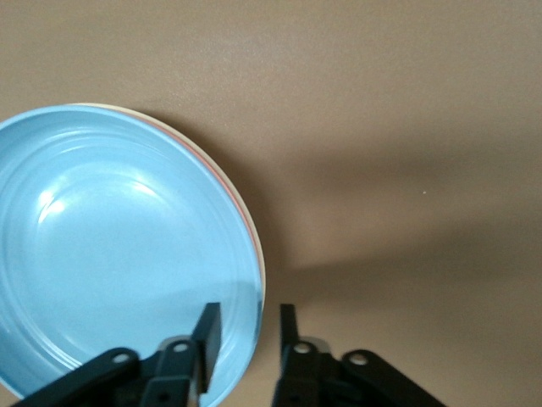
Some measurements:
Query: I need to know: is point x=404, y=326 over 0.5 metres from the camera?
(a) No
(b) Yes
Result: a
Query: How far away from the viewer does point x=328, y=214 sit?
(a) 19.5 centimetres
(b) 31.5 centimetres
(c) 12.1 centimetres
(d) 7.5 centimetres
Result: a
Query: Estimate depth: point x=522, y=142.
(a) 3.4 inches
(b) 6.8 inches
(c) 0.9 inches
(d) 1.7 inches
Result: b
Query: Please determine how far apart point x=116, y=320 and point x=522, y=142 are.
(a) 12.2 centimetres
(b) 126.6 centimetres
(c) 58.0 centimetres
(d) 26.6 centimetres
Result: d
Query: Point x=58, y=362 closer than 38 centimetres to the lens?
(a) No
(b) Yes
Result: b
